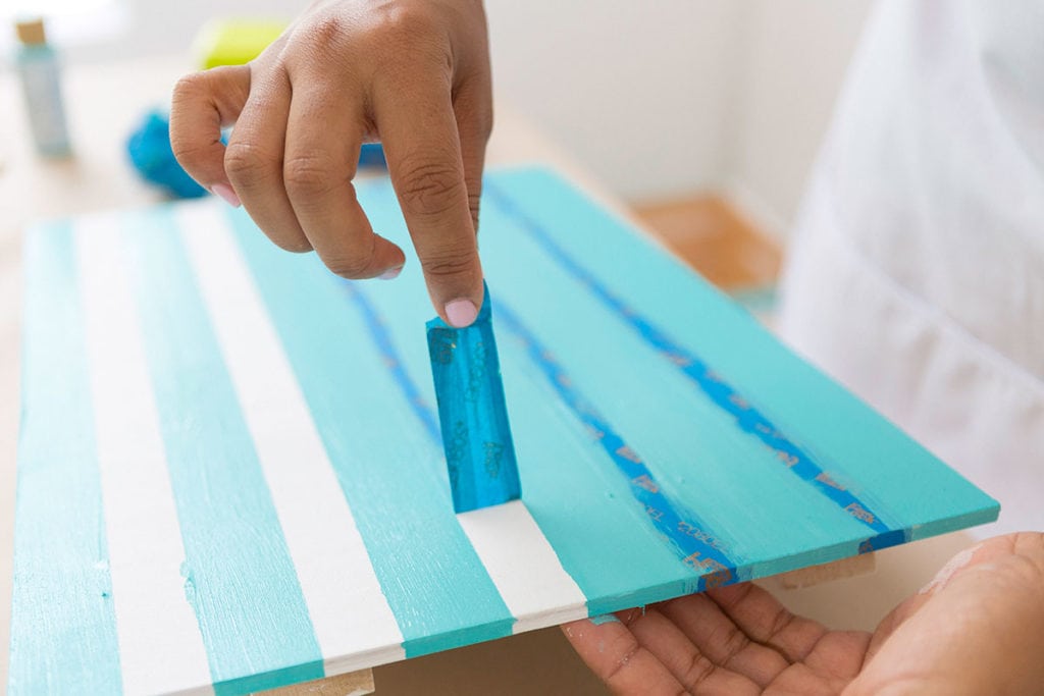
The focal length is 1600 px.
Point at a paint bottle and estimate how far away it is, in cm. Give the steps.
Position in the image: (42, 89)
Edge pixels: (29, 20), (55, 157)
Span in pixels = √((55 − 29)² + (157 − 20)²) = 139 px
Actual span ≈ 11.0 cm
Distance = focal length × actual span ÷ span in pixels = 1600 × 11.0 ÷ 139 = 126.6 cm
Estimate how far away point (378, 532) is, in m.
0.791
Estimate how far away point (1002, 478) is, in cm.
98.3
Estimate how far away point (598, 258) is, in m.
1.078
